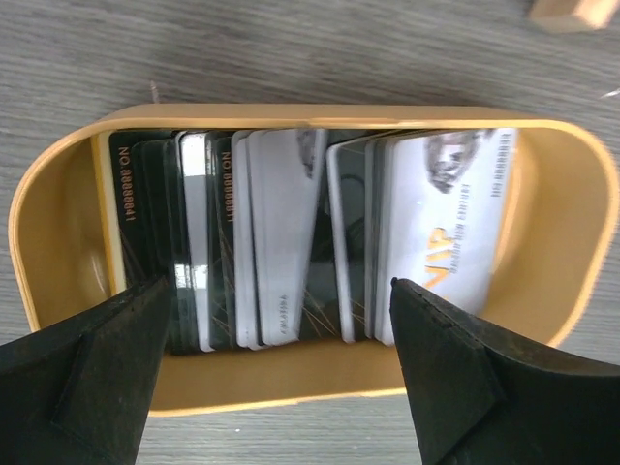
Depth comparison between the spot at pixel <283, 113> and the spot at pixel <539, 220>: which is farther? spot at pixel <539, 220>
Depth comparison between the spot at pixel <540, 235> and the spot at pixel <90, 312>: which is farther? spot at pixel <540, 235>
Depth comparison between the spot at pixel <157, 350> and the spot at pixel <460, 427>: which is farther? spot at pixel <157, 350>
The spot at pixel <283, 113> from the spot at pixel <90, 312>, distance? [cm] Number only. 7.6
